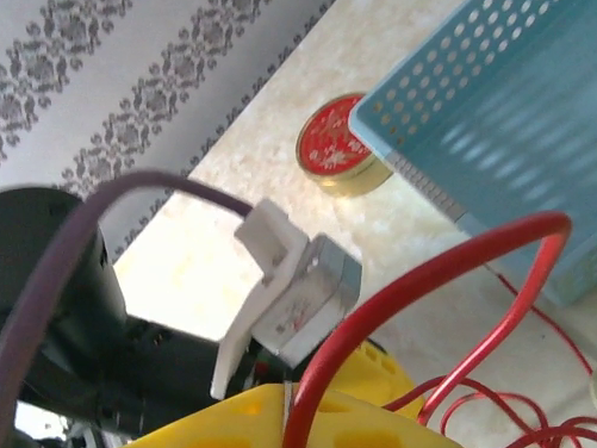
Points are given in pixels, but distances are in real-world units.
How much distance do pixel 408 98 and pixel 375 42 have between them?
6.91 inches

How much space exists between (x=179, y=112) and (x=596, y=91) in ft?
1.611

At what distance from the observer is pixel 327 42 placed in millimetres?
596

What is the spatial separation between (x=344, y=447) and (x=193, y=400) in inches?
5.87

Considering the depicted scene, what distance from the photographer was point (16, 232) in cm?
16.3

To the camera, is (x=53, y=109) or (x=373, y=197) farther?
(x=53, y=109)

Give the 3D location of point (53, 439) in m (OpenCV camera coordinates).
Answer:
(-0.276, 0.242, 0.509)

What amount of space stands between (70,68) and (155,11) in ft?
0.411

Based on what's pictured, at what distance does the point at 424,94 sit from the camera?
409 mm

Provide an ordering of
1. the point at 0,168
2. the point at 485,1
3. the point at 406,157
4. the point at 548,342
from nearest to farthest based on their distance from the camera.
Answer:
the point at 548,342
the point at 485,1
the point at 406,157
the point at 0,168

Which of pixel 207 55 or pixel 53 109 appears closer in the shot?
pixel 53 109

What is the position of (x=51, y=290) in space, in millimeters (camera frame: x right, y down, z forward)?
(-60, 16, 111)

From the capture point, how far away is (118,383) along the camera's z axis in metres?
0.203

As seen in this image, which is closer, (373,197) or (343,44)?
(373,197)

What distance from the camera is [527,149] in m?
0.380

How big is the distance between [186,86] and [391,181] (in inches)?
13.69

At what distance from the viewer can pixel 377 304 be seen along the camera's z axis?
62 millimetres

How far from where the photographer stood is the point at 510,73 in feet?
1.376

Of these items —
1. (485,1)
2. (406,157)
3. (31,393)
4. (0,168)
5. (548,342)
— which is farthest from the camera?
(0,168)

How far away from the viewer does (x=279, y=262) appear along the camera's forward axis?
0.194m

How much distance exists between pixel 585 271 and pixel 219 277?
340mm

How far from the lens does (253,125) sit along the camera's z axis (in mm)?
599

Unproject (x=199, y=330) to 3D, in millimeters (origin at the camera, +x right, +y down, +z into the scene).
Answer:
(-103, 111, 482)
